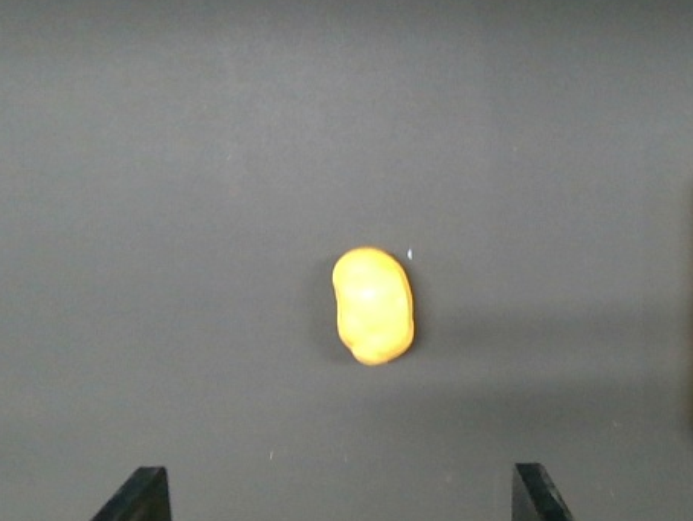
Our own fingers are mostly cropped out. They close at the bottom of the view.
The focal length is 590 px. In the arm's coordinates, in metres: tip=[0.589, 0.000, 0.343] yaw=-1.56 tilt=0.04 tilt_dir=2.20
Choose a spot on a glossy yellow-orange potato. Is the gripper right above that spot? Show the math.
Glossy yellow-orange potato: pixel (373, 297)
Going straight down, the gripper lands at: (378, 317)
Error right in the picture ≈ -0.004 m
Error up in the picture ≈ 0.016 m
Picture right, in the arm's axes = (cos(yaw), sin(yaw)) = (cos(-1.56), sin(-1.56)) = (0.011, -1.000)
Picture up, in the arm's axes = (-sin(yaw), cos(yaw)) = (1.000, 0.011)
Move = error right × picture right + error up × picture up = -0.004 × (0.011, -1.000) + 0.016 × (1.000, 0.011) = (0.016, 0.004) m
New position = tip + move = (0.589, 0.000) + (0.016, 0.004) = (0.605, 0.004) m
Distance to move = √(0.016² + 0.004²) = 0.016 m
Lined up (within 0.02 m)? 0.016 < 0.02, so yes
